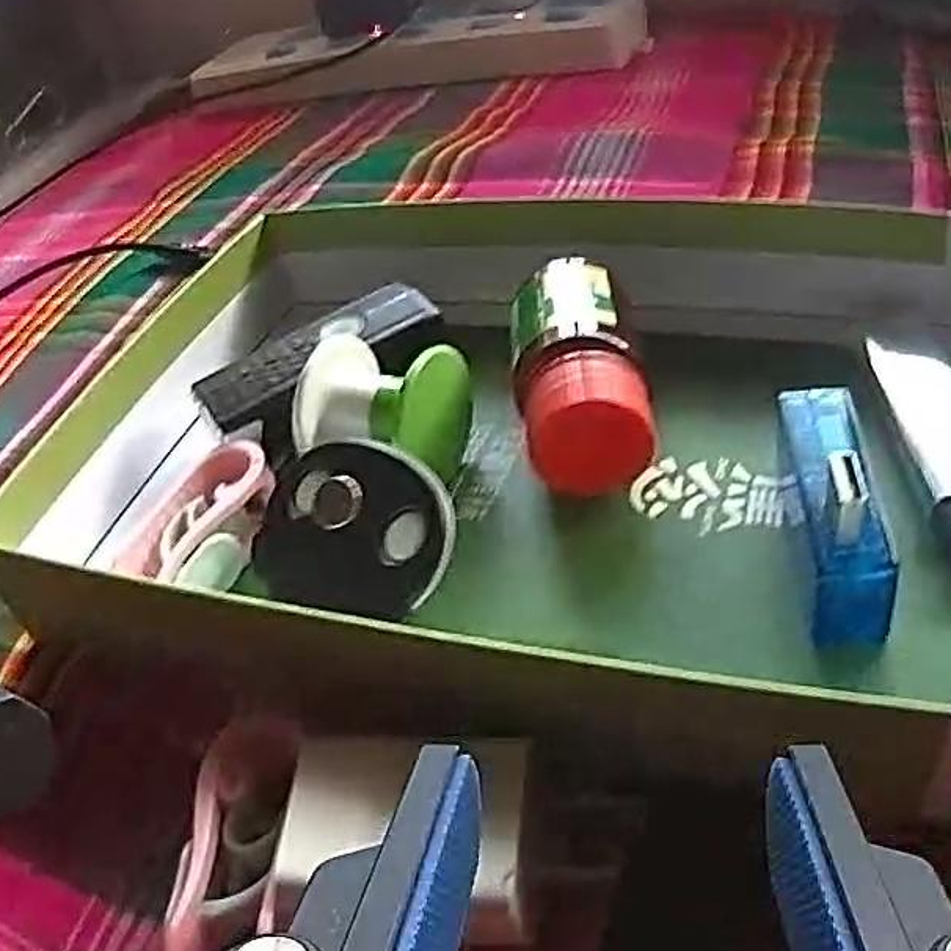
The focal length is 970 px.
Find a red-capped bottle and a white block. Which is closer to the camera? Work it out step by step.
Red-capped bottle: pixel (582, 391), depth ≈ 19.7 cm
White block: pixel (347, 815), depth ≈ 14.5 cm
Depths: 14.5 < 19.7
Answer: white block
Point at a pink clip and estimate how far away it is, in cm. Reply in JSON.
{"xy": [222, 846], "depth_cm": 14.9}
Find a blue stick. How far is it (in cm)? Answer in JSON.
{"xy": [834, 517], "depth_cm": 16.8}
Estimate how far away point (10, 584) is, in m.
0.184
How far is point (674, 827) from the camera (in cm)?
15.9
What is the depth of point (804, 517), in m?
0.183
